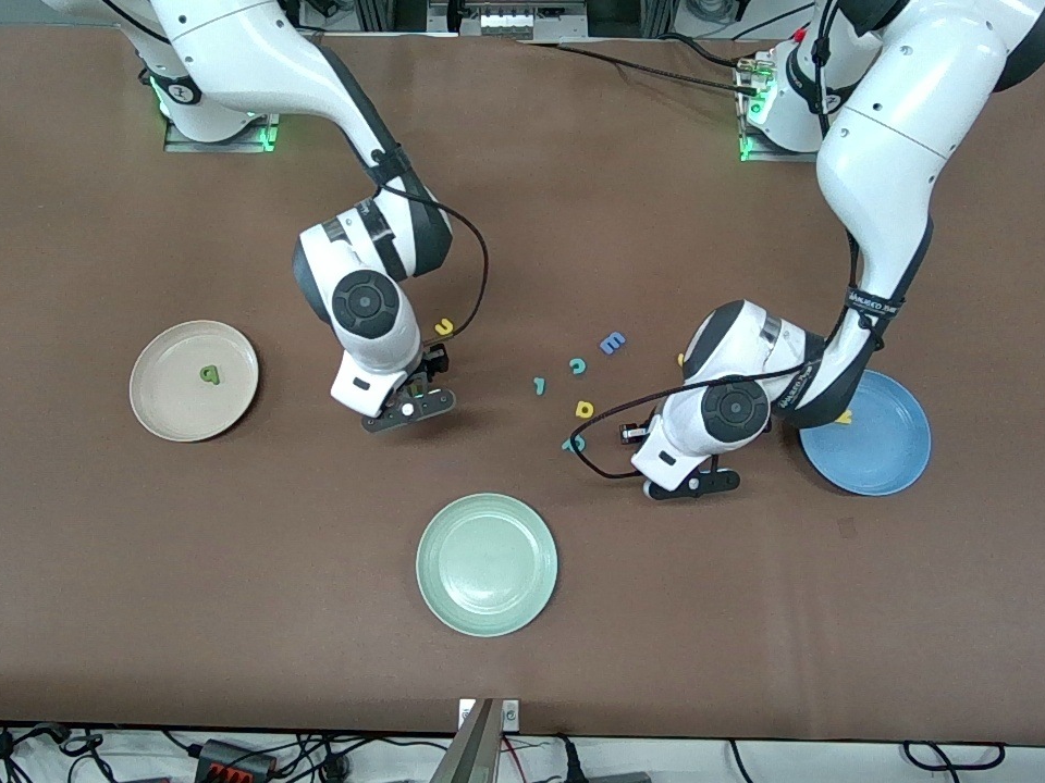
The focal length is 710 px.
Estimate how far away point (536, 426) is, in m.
1.101
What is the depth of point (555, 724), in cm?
95.8
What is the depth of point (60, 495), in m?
1.062
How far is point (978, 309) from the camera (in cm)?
116.7
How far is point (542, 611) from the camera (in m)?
0.999
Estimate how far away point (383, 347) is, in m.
0.747
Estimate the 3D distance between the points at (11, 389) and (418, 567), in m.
0.708
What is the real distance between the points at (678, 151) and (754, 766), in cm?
98.2
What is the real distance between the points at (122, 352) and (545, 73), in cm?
88.3
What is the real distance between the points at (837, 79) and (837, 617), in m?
0.820
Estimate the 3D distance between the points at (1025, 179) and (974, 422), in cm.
48.4
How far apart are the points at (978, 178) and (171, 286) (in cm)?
139.9
